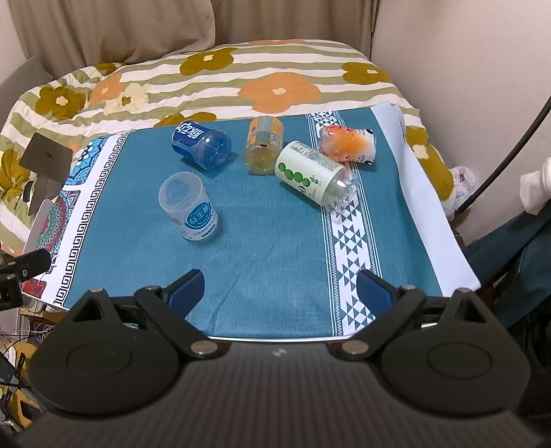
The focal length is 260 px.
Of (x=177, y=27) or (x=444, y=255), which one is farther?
(x=177, y=27)

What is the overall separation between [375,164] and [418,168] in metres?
0.09

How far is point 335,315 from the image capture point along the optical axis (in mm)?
281

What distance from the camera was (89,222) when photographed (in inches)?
14.27

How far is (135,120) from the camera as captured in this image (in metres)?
0.84

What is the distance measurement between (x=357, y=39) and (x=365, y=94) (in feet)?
2.45

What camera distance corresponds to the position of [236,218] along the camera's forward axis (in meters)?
0.36

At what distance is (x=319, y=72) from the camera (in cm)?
93.4

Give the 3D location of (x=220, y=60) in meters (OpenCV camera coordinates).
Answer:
(-0.261, -0.687, 0.992)

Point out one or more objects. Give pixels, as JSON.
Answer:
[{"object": "dark cable", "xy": [515, 153]}]

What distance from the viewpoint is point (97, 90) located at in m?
1.02

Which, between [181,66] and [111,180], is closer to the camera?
[111,180]

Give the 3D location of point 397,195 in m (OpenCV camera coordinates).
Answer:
(0.186, -0.028, 0.369)

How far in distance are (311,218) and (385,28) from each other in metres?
1.27

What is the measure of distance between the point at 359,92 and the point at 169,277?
2.792 feet

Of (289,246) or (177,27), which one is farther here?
(177,27)

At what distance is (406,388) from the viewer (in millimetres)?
39

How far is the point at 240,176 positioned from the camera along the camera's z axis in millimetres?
400
